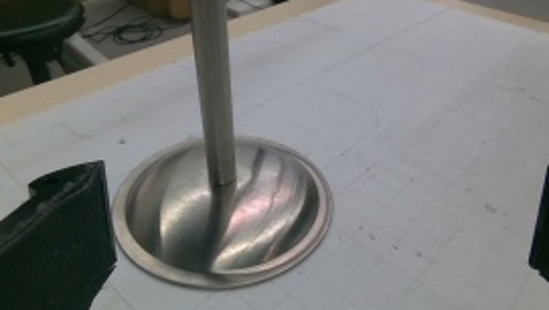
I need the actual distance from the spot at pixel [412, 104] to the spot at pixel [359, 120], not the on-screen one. About 6.2 centimetres, straight-line.
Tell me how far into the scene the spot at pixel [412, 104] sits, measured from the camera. It's 41.7 centimetres away.
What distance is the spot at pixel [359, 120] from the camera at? Depth: 39.4 centimetres.
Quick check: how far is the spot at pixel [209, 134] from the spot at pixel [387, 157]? Just about 15.3 centimetres.
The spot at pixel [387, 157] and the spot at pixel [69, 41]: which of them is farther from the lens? The spot at pixel [69, 41] is the more distant one.
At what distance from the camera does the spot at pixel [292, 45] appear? Estimated at 52.1 centimetres.
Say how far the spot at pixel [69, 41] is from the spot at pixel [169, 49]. Around 160.9 centimetres.
